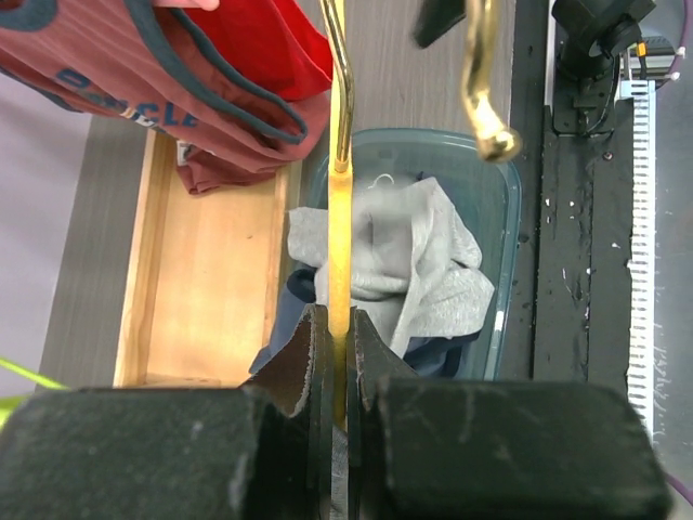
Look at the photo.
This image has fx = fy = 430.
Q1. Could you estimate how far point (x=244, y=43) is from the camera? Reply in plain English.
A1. Close to 45.7 cm.

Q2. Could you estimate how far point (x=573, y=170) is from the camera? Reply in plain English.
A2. Close to 53.7 cm.

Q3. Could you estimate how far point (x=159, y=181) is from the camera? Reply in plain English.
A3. Close to 65.6 cm.

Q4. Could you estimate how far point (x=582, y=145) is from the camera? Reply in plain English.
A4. Close to 53.9 cm.

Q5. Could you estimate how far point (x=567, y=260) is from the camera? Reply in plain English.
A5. Close to 52.2 cm.

